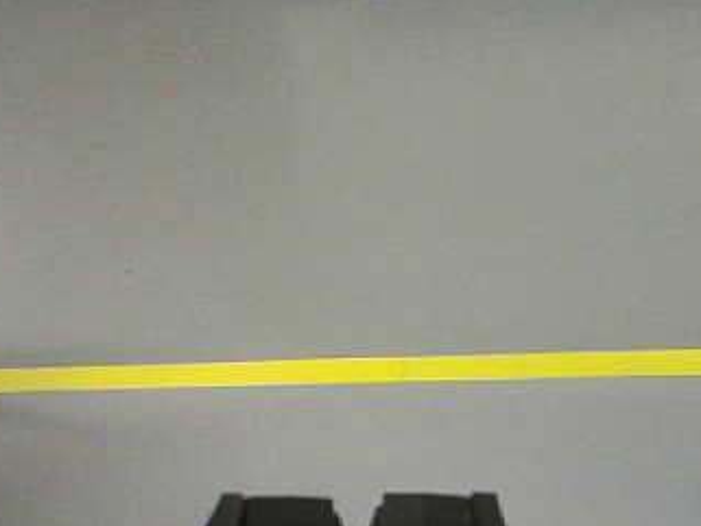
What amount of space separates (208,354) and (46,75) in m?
1.150

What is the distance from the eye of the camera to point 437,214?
6.135 feet

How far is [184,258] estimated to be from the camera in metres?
1.816

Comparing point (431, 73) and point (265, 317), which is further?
point (431, 73)

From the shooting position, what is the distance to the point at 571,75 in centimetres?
228.4

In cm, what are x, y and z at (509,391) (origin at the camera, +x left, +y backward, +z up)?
(-21.8, -147.9, -17.7)

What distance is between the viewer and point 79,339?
1.653 metres

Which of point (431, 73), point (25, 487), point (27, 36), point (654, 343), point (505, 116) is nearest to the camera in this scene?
point (25, 487)

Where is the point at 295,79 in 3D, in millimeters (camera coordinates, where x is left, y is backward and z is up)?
(118, -2372, 396)

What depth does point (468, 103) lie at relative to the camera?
2210 millimetres

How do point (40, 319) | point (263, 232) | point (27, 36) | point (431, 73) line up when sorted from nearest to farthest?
point (40, 319) < point (263, 232) < point (431, 73) < point (27, 36)

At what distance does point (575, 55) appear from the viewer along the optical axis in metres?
2.366

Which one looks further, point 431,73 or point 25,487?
point 431,73

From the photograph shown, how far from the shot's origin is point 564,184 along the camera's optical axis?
192.4 centimetres

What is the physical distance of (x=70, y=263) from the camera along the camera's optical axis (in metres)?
1.835

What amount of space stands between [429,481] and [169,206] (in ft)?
2.745

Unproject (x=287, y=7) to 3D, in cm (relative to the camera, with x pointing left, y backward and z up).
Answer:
(15.6, -270.7, 62.8)

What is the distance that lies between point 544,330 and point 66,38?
62.09 inches

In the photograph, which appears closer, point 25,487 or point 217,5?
point 25,487

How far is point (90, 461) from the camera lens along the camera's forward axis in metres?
1.428

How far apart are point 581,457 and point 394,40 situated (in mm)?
1382

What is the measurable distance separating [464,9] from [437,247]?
3.385 feet

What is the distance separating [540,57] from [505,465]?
1.244m
